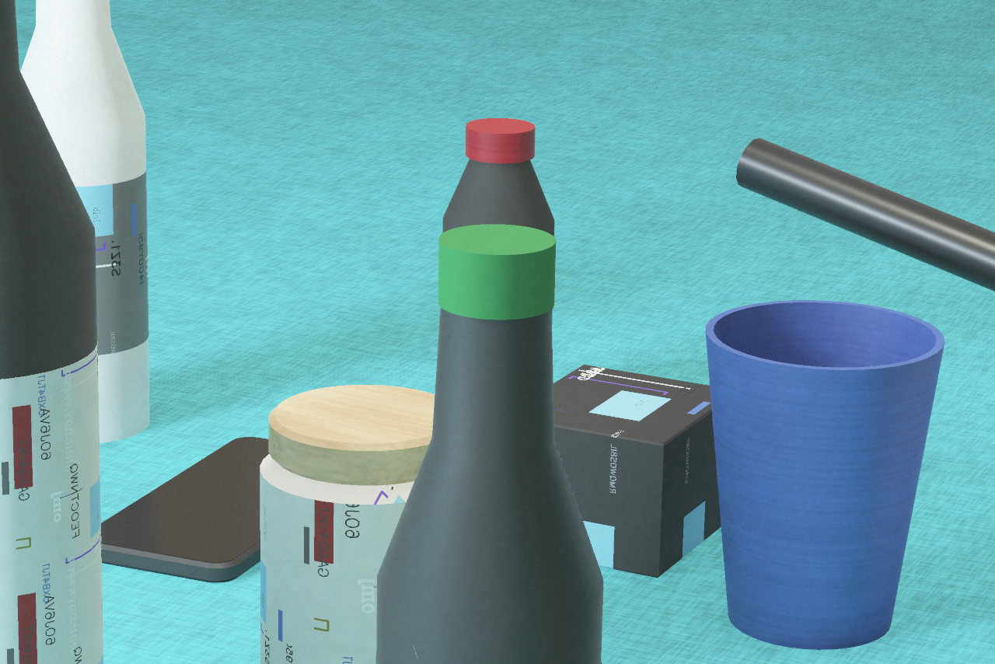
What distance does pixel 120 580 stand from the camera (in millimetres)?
1174

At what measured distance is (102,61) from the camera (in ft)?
4.234

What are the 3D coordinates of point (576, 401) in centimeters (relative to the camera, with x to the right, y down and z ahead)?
(3.1, 2.8, 121.8)

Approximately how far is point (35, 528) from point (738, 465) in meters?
0.284

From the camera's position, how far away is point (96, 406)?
3.154ft

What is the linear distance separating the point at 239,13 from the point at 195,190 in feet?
1.725

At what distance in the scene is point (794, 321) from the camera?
115.8cm

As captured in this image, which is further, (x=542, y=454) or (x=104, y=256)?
(x=104, y=256)

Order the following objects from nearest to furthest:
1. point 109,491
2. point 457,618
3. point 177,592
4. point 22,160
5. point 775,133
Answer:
point 457,618 → point 22,160 → point 177,592 → point 109,491 → point 775,133

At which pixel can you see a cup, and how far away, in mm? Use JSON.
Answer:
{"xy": [818, 463], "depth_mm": 1092}

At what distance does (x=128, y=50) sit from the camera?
2.119 meters

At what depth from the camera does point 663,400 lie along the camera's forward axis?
1221 millimetres

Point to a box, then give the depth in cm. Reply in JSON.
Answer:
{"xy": [638, 465], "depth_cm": 117.8}

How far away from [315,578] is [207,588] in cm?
13.8

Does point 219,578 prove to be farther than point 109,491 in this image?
No

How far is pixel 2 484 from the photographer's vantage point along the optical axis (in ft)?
3.066

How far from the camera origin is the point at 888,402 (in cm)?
108.7

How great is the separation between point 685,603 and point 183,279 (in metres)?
0.490

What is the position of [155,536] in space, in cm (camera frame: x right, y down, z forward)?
(-13.4, 8.0, 119.7)
